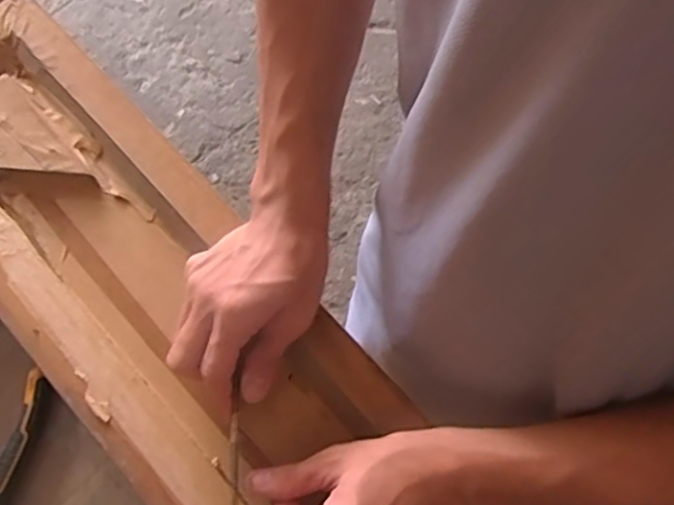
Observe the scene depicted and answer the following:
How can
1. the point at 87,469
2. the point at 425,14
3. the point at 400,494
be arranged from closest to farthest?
1. the point at 425,14
2. the point at 400,494
3. the point at 87,469

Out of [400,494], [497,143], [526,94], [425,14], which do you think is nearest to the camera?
[526,94]

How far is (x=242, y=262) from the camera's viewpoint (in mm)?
395

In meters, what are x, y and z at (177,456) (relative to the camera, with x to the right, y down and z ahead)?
(-0.098, 0.125, 0.396)

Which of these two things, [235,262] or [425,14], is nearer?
[425,14]

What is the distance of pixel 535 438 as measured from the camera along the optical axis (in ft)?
1.12

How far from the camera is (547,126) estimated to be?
222mm

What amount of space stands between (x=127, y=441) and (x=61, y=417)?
0.08 metres

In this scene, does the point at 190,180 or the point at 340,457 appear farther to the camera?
the point at 190,180

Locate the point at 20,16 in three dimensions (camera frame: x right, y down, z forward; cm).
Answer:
(-24.1, -17.9, 50.6)

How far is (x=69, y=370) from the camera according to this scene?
1.341 ft

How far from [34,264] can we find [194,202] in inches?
4.51

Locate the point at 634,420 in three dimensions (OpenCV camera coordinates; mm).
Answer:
(140, 79, 315)

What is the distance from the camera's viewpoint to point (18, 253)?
43.9 cm

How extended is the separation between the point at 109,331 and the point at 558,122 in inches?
12.63

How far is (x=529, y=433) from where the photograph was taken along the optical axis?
0.34 meters

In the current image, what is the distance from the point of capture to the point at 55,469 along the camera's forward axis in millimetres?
435

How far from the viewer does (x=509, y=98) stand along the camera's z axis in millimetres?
228

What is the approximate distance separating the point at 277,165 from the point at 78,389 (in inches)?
7.40

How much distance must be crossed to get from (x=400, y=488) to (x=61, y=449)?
241 mm

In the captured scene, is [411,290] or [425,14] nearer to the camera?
[425,14]

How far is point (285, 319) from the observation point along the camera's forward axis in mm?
392

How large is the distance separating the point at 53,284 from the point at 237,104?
108.7cm
